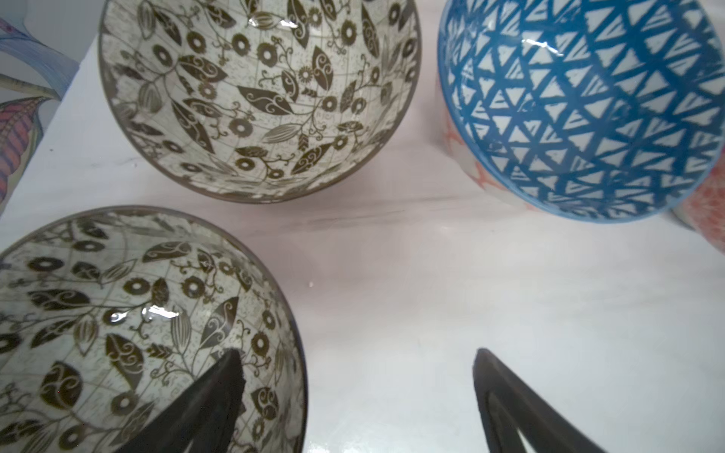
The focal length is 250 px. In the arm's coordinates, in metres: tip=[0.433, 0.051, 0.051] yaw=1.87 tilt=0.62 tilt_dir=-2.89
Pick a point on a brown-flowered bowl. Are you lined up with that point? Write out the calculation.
Brown-flowered bowl: at (260, 95)
Where the gripper would land if it went straight down: (354, 333)
Error right in the picture ≈ -0.052 m
Error up in the picture ≈ 0.121 m
Picture right, in the arm's axes = (cos(yaw), sin(yaw)) = (cos(1.87), sin(1.87)) = (-0.295, 0.956)
Picture up, in the arm's axes = (-sin(yaw), cos(yaw)) = (-0.956, -0.295)
Move = error right × picture right + error up × picture up = -0.052 × (-0.295, 0.956) + 0.121 × (-0.956, -0.295) = (-0.100, -0.085) m
New position = tip + move = (0.433, 0.051) + (-0.100, -0.085) = (0.333, -0.034) m
Distance to move = √((-0.100)² + (-0.085)²) = 0.131 m
Lined up (within 0.02 m)? 0.131 ≥ 0.02, so no
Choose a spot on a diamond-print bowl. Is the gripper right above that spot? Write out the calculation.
Diamond-print bowl: at (582, 87)
Where the gripper would land if it went straight down: (354, 333)
Error right in the picture ≈ 0.124 m
Error up in the picture ≈ 0.123 m
Picture right, in the arm's axes = (cos(yaw), sin(yaw)) = (cos(1.87), sin(1.87)) = (-0.295, 0.956)
Picture up, in the arm's axes = (-sin(yaw), cos(yaw)) = (-0.956, -0.295)
Move = error right × picture right + error up × picture up = 0.124 × (-0.295, 0.956) + 0.123 × (-0.956, -0.295) = (-0.154, 0.082) m
New position = tip + move = (0.433, 0.051) + (-0.154, 0.082) = (0.279, 0.133) m
Distance to move = √((-0.154)² + 0.082²) = 0.174 m
Lined up (within 0.02 m)? 0.174 ≥ 0.02, so no
